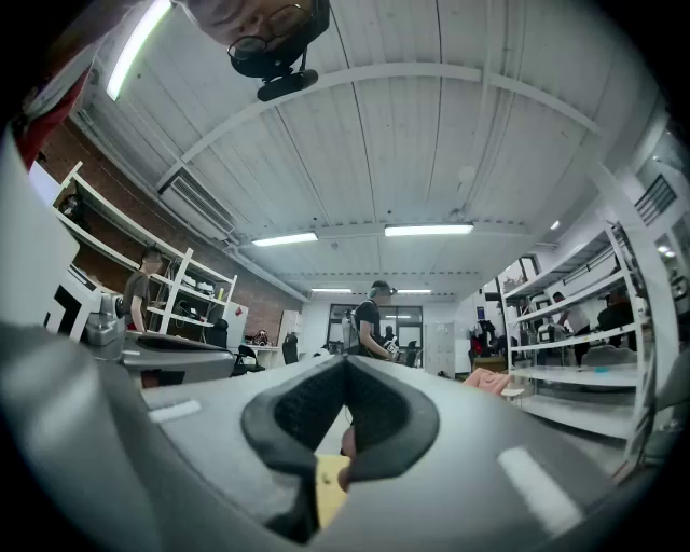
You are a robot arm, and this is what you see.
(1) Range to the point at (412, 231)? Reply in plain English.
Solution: Somewhere near 1.96 meters.
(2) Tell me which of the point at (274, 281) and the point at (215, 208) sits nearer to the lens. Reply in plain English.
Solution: Looks like the point at (215, 208).
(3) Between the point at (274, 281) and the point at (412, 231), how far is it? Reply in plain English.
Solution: The distance is about 3.60 meters.
